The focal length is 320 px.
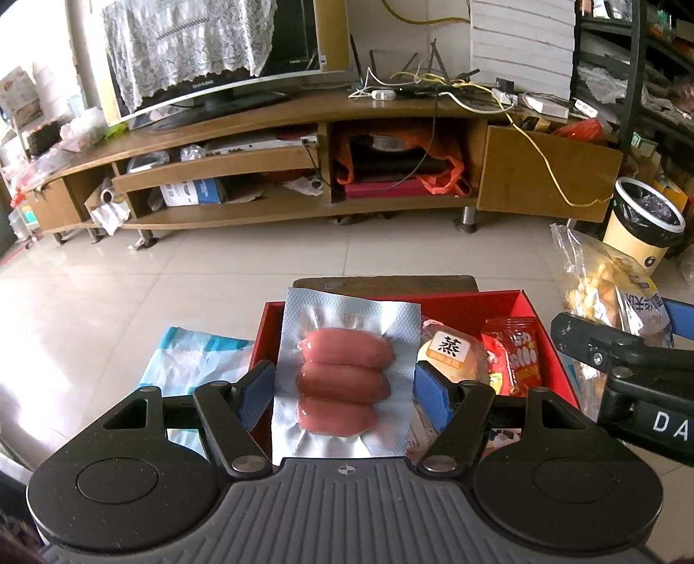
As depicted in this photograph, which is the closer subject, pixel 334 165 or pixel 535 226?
pixel 334 165

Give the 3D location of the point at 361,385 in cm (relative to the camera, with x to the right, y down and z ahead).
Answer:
(0.6, 4.0, 13.9)

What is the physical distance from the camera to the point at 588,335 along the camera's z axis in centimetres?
10.4

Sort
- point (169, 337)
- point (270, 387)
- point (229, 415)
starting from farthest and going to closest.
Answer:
1. point (169, 337)
2. point (270, 387)
3. point (229, 415)

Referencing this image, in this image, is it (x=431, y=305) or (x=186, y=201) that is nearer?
(x=431, y=305)

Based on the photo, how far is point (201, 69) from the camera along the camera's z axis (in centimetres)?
74.6

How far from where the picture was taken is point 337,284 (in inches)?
18.59

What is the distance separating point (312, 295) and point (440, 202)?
2.526 ft

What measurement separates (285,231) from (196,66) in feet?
2.061

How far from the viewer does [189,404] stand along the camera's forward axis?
3.46 inches

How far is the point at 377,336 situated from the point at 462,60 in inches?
43.38

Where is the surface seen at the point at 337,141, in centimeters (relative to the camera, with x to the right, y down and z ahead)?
(-2.5, -39.2, 77.4)

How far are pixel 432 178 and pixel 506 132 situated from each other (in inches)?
9.51

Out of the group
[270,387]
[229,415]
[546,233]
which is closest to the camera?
[229,415]

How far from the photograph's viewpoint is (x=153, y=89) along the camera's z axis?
77.4 centimetres

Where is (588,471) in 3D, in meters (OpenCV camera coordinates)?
(0.051, 0.038, 0.047)

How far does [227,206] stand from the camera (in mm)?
923

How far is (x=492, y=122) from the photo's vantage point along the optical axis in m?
0.676

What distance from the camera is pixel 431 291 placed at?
449 mm

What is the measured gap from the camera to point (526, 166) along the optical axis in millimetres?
679

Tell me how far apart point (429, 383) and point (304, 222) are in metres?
0.957

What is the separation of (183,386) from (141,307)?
649mm

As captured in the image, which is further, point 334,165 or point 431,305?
point 334,165
